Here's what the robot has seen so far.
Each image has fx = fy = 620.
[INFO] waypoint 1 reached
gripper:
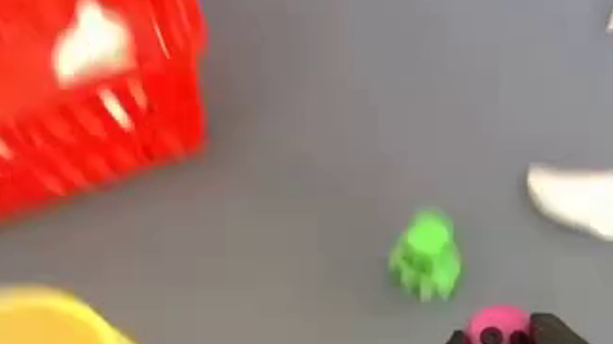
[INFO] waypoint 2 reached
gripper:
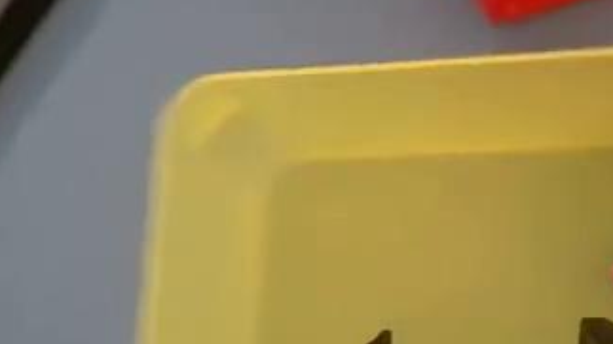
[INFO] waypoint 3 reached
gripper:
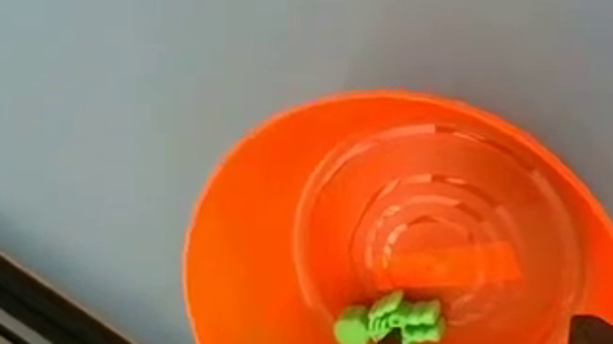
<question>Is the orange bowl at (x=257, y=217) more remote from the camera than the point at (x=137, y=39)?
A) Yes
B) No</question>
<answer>B</answer>
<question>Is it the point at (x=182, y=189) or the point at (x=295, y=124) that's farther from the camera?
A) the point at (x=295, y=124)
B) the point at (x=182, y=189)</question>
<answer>B</answer>
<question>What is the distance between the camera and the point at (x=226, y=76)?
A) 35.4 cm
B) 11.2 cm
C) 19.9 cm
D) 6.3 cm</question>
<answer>C</answer>
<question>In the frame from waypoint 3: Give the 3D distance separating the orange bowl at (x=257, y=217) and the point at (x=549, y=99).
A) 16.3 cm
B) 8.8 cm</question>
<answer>B</answer>
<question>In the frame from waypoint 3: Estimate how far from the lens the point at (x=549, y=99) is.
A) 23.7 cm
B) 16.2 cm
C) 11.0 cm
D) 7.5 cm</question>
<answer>B</answer>
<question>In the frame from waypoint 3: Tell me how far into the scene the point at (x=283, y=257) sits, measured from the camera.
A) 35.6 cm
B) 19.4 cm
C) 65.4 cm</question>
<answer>B</answer>
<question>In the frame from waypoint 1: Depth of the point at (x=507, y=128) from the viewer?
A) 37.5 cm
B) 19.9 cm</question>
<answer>B</answer>
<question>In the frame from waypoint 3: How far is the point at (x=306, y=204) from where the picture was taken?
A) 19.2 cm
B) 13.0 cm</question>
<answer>A</answer>
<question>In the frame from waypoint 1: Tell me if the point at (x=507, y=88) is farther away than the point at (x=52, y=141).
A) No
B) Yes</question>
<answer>B</answer>
